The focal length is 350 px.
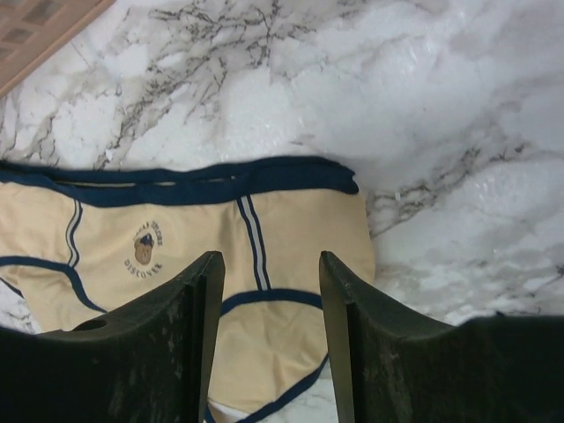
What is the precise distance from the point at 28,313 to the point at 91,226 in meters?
0.133

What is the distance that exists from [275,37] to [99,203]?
0.557 ft

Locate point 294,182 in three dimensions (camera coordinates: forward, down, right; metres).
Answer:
(0.202, -0.018, 0.006)

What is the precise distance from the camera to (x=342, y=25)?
0.171 metres

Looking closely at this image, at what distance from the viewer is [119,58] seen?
213 millimetres

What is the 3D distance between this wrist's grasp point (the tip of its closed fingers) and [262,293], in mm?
90

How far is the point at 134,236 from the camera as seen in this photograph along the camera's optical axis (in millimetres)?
250

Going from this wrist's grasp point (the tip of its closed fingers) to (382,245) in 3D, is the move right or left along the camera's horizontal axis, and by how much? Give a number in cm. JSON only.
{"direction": "right", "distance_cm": 6.2}

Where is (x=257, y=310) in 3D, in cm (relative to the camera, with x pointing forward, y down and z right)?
(23.7, 6.6, -1.9)

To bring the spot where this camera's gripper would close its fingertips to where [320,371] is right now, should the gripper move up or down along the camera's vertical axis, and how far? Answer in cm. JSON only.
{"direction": "down", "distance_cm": 8.9}

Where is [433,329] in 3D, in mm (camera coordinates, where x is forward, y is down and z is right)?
(67, 22, 29)

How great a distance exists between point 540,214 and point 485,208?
0.083 feet

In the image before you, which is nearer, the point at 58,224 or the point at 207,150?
the point at 207,150

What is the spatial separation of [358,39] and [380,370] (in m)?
0.162

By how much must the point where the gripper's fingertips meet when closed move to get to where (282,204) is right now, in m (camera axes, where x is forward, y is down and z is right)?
(0.060, -0.025, 0.004)

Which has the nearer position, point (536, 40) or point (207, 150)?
point (536, 40)

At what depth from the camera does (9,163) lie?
266mm

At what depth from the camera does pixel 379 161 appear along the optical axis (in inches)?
7.29

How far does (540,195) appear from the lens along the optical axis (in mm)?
167

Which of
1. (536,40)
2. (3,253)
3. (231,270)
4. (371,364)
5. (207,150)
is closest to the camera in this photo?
(371,364)

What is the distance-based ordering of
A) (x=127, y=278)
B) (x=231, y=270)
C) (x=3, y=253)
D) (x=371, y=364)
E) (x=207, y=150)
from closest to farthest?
1. (x=371, y=364)
2. (x=207, y=150)
3. (x=231, y=270)
4. (x=127, y=278)
5. (x=3, y=253)

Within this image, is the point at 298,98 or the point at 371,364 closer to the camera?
the point at 371,364

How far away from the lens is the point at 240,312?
0.793ft

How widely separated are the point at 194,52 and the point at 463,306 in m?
0.211

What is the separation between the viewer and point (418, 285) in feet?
0.651

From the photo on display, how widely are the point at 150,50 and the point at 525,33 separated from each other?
19.6 centimetres

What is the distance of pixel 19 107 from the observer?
247 millimetres
